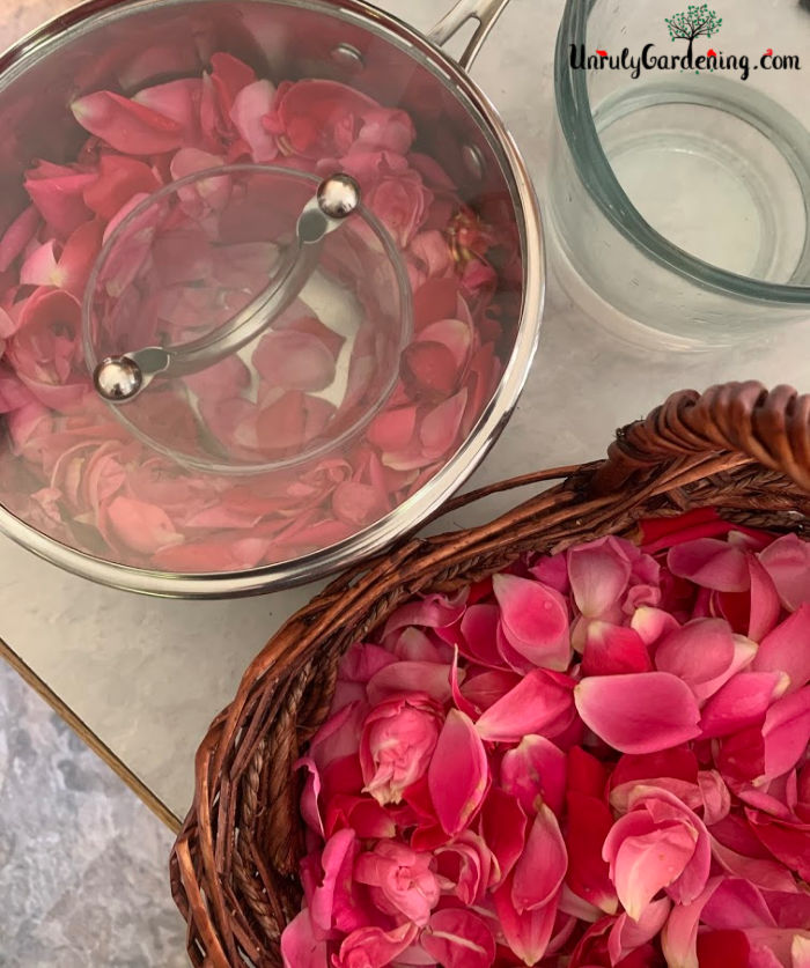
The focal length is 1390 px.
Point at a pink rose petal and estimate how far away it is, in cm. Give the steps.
Location: (589, 850)
Edge pixels: (581, 791), (601, 910)
Apparent size = √((601 − 581)² + (910 − 791)²) = 121 px
Physical size ≈ 4.8 cm
Depth = focal length × physical size ÷ apparent size = 1390 × 4.8 ÷ 121 = 55.1 cm
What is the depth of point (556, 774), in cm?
56.1
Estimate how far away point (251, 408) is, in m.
0.62
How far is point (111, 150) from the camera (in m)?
0.61
